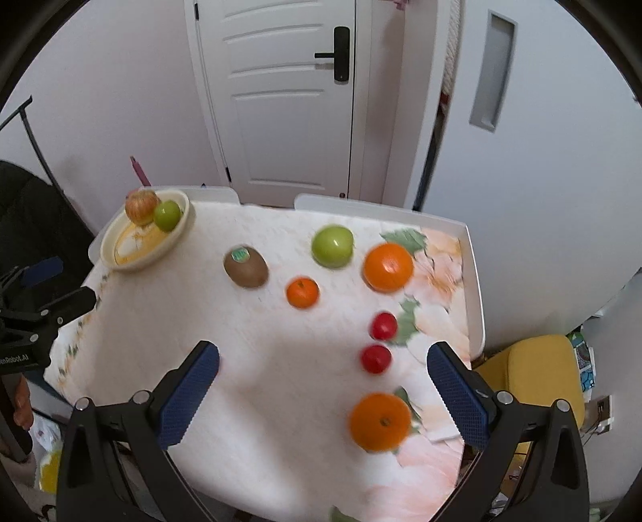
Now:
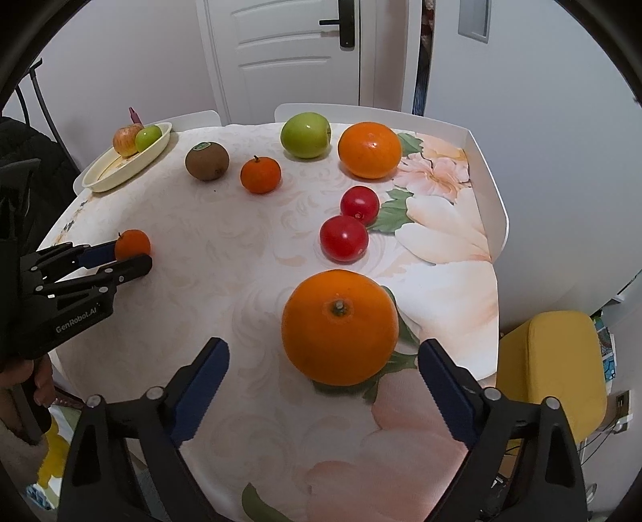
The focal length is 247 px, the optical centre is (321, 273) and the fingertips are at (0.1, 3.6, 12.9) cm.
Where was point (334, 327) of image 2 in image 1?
[383, 431]
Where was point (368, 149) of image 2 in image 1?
[388, 273]
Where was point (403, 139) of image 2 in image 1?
[410, 234]
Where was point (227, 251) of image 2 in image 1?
[288, 364]
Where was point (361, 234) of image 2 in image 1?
[388, 357]
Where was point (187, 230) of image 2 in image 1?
[248, 342]
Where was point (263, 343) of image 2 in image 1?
[330, 429]
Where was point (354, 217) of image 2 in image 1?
[380, 339]
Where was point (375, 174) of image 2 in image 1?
[392, 289]
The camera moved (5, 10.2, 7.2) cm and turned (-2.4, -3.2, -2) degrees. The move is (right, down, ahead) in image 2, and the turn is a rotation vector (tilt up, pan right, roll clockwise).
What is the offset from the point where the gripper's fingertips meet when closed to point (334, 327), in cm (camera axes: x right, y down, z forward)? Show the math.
Match in image 1: (383, 431)
Lens distortion: too large to triangulate
Estimated depth ≈ 9.8 cm
Right of the camera = (x - centre x) * depth / focal length = (334 - 321) * 9.8 / 247 = 0.5 cm
Down from the camera = (y - centre y) * depth / focal length = (327 - 273) * 9.8 / 247 = 2.1 cm
Offset = (right, down, depth) - fingertips = (0.5, 2.1, 9.8) - (0.1, 3.6, 12.9) = (0.4, -1.5, -3.1) cm
Between the fingers? no
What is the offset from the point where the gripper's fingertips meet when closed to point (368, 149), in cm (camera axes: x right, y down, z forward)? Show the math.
Match in image 1: (388, 273)
Lens distortion: too large to triangulate
Estimated depth ≈ 19.4 cm
Right of the camera ≈ 4.1 cm
Down from the camera ≈ -10.9 cm
Offset = (right, down, depth) - fingertips = (4.1, -10.9, 19.4) - (0.1, 3.6, 12.9) = (4.0, -14.5, 6.5) cm
Between the fingers? no
